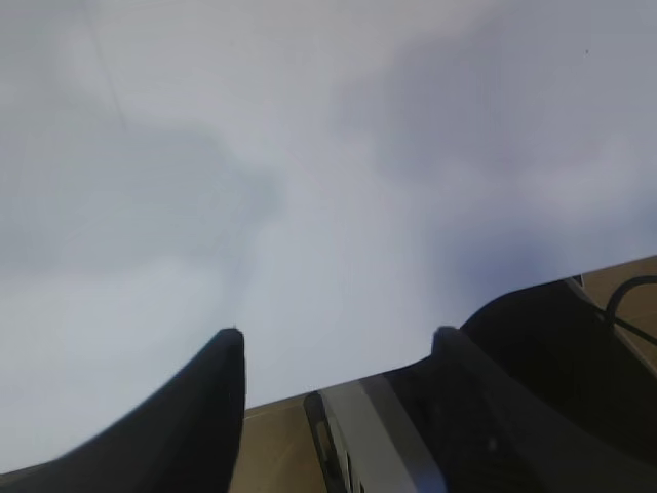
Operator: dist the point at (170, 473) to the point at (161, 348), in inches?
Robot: Around 7.2 inches.
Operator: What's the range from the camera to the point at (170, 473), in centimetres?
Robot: It's roughly 6.8 centimetres from the lens.
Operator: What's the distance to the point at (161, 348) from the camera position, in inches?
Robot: It's about 9.5 inches away.
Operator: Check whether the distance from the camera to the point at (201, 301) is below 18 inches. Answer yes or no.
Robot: Yes
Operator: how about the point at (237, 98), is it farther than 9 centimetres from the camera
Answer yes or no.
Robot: Yes
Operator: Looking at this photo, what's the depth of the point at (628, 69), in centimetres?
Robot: 25.1 centimetres, roughly.
